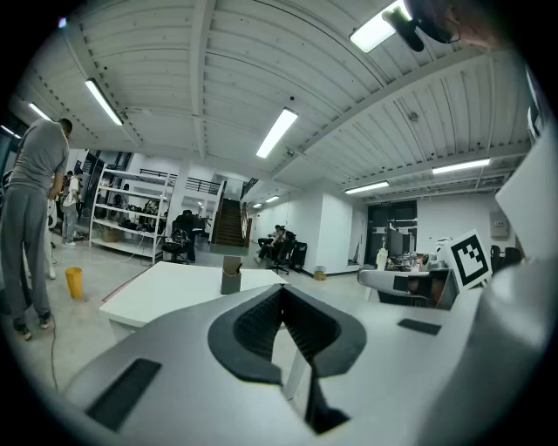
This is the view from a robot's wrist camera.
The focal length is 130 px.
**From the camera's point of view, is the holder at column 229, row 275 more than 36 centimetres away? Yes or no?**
yes

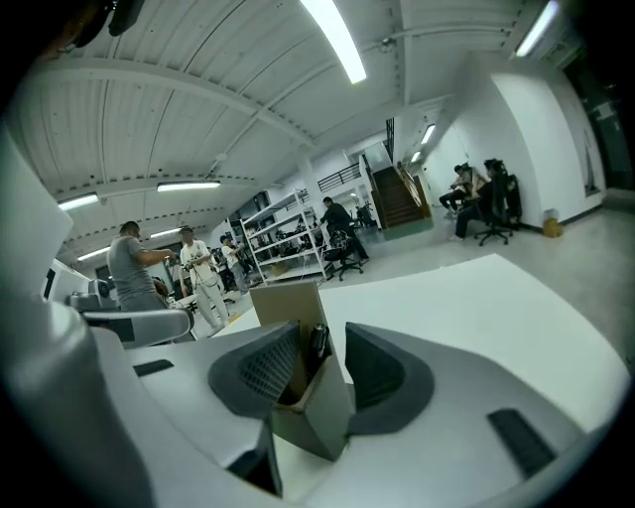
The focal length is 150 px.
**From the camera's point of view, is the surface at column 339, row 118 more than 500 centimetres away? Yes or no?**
no

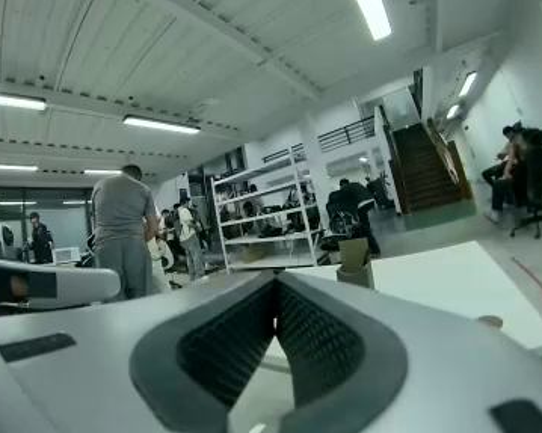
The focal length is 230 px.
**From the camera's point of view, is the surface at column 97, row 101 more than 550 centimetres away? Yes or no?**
no

